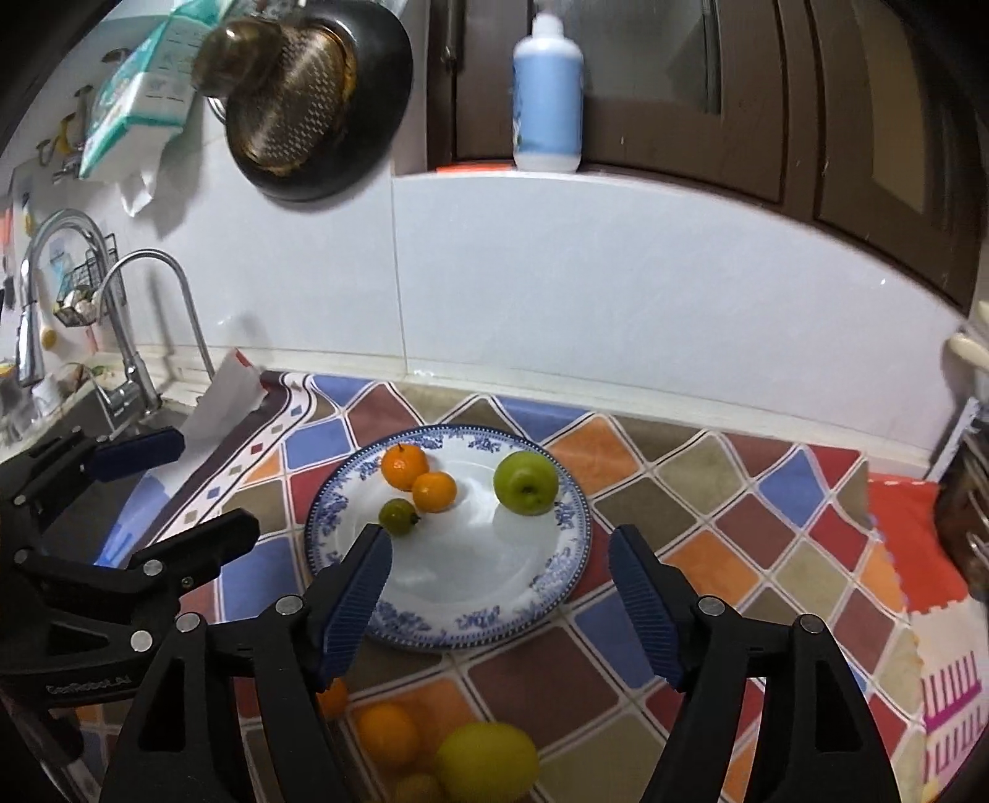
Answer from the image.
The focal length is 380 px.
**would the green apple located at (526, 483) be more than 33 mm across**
Yes.

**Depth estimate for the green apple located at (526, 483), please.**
About 273 mm.

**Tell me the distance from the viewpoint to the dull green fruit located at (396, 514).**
About 265 mm.

